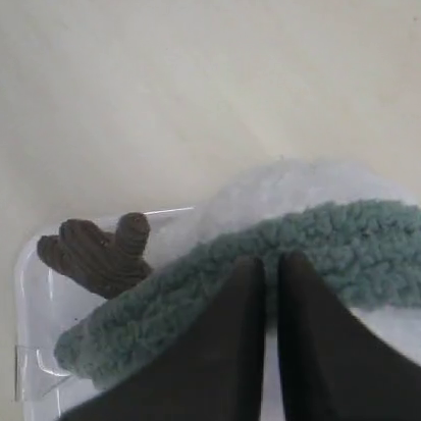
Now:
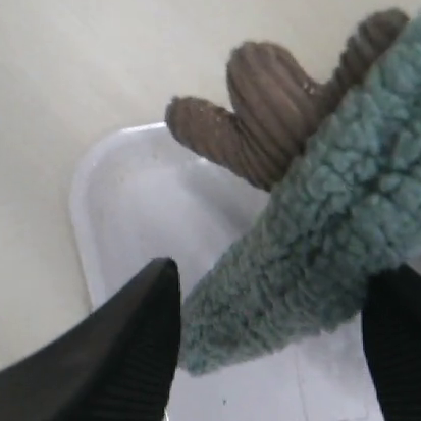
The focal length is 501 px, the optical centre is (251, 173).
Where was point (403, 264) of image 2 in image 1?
on the gripper
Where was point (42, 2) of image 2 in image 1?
[26, 130]
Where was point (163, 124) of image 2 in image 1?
[97, 218]
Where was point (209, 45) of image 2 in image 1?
[137, 164]
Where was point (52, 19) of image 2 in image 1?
[31, 141]
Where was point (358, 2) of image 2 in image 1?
[248, 142]
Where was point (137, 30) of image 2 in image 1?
[88, 151]
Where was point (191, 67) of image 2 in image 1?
[122, 179]
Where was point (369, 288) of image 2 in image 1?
on the gripper
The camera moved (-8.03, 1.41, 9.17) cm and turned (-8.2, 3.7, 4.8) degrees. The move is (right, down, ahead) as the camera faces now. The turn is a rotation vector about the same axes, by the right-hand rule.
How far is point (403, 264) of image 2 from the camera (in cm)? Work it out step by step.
In image 1: it moves with the camera, so can't triangulate
Depth by eye ≈ 10.5 cm
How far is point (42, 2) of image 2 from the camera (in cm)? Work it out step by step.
In image 1: (26, 130)
Lens distortion: small
Corrected for the turn = (26, 130) rotated by (8.2, -3.7, -4.8) degrees = (-25, 75)
Shift in y = 75 − 2 = 73 px
Pixels from centre = 75 − 173 = -98 px
Depth = (focal length × move down − pixels from centre × move ahead) ÷ shift = (501 × 1.41 − (-98) × 9.17) ÷ 73 = (706.41 − (-898.66)) ÷ 73 = 1605.07 ÷ 73 = 22.0 cm
